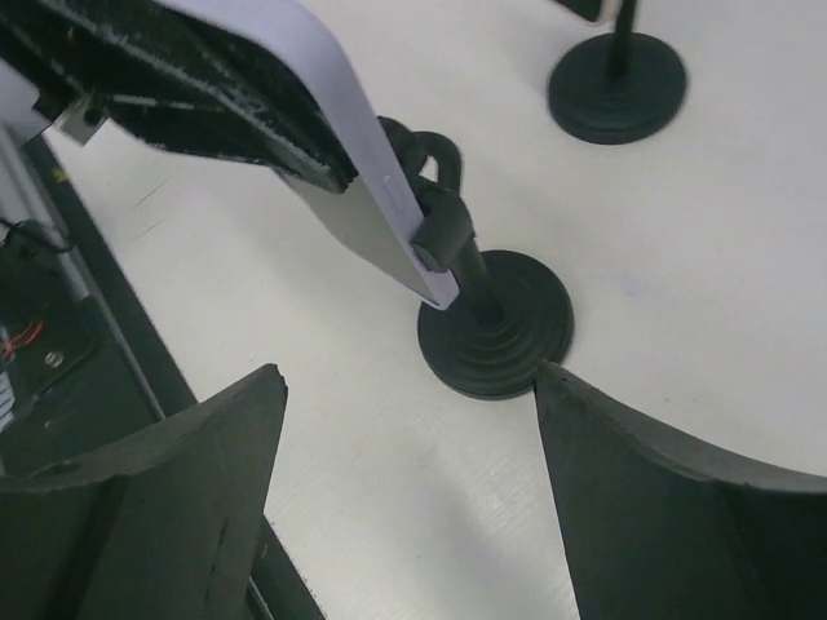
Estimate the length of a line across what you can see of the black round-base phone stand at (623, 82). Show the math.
Actual size ≈ 11.1 cm
Edge pixels: (570, 132), (665, 43)
Size in pixels = √((665 - 570)² + (132 - 43)²) = 130 px
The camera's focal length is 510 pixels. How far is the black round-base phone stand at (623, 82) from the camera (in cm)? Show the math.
Depth = focal length × actual size / size in pixels = 510 × 11.1 / 130 = 43.5 cm
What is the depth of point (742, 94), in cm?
40.1
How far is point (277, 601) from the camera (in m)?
0.33
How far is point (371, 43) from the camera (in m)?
0.53
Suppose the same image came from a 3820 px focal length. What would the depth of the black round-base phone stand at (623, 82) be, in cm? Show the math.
Depth = focal length × actual size / size in pixels = 3820 × 11.1 / 130 = 326.2 cm
